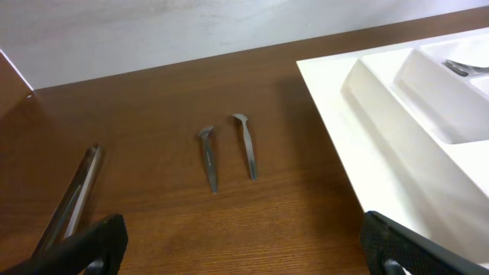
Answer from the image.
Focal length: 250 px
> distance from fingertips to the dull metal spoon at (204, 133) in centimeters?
Around 28.8 cm
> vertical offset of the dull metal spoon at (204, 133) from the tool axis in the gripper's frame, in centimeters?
8.6 cm down
